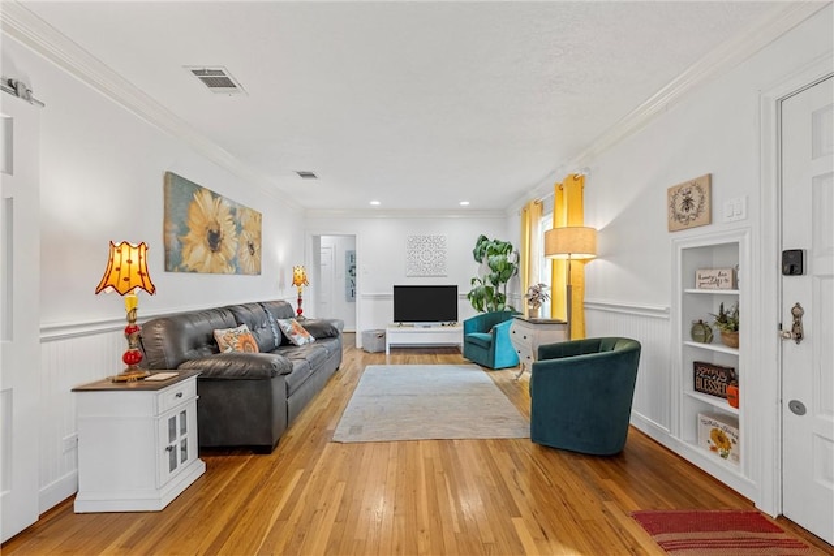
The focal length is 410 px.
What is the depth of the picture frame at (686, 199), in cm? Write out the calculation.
Opposite edges: (711, 174), (669, 232)
Real size: about 46.2 cm
Size in the image = sqrt((711 - 669)^2 + (232 - 174)^2) = 72 px
Depth = focal length * real size / size in the image = 410 * 46.2 / 72 = 263.1 cm
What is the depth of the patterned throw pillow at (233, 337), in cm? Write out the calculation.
Opposite edges: (214, 339), (256, 339)
Real size: about 35.7 cm
Size in the image = 256 - 214 = 42 px
Depth = focal length * real size / size in the image = 410 * 35.7 / 42 = 348.5 cm
